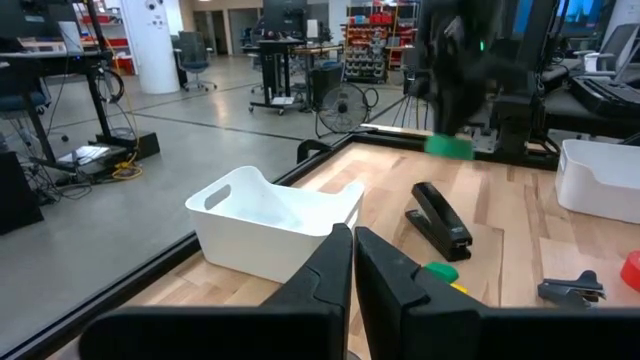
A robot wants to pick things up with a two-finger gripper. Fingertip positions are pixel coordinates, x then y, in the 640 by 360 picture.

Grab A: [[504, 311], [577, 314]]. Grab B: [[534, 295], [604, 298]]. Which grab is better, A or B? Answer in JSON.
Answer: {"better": "B", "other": "finger_hits_object"}

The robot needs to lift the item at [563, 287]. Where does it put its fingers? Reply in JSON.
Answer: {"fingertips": [[530, 279], [610, 308]]}

